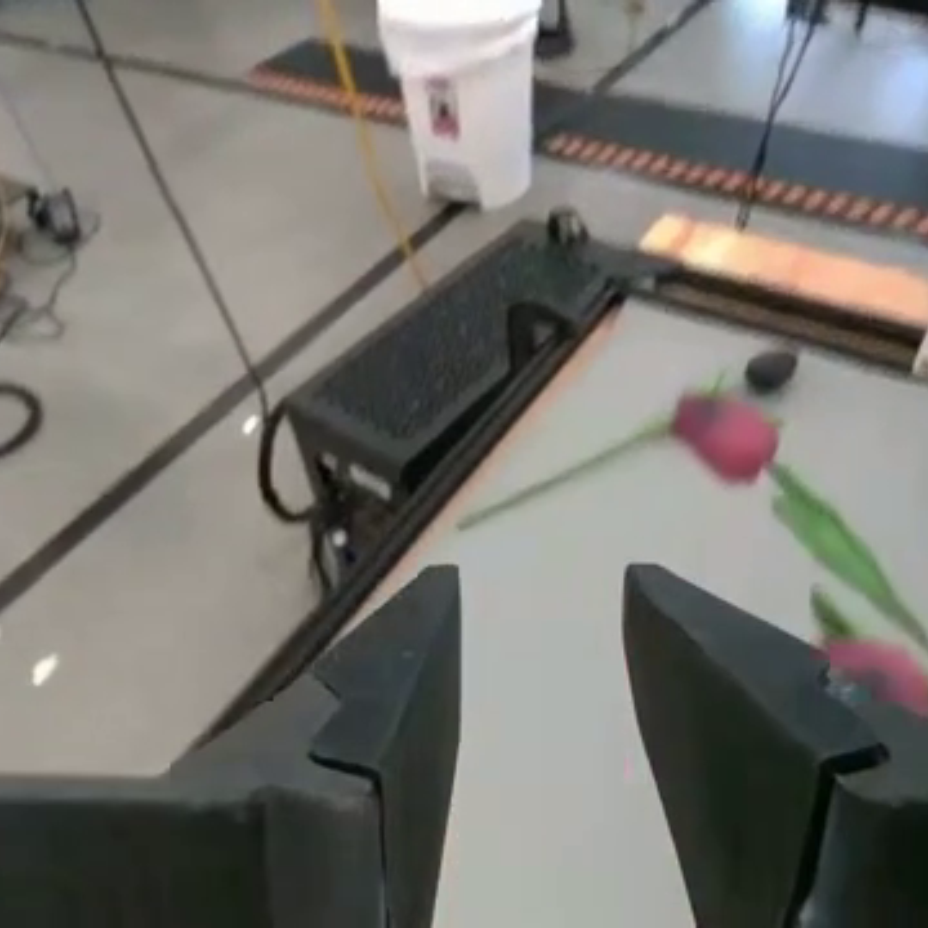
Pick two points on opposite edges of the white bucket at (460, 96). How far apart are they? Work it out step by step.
Physical size ≈ 38.3 cm
Edge pixels: (403, 105), (532, 105)
Apparent size = 532 - 403 = 129 px
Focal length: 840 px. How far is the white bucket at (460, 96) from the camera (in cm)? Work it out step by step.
Distance = focal length * physical size / apparent size = 840 * 38.3 / 129 = 249.4 cm
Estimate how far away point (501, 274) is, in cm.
139.5
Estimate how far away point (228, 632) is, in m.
1.634
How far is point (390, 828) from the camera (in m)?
0.064
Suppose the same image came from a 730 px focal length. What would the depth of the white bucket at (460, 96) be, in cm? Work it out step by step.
Distance = focal length * physical size / apparent size = 730 * 38.3 / 129 = 216.7 cm
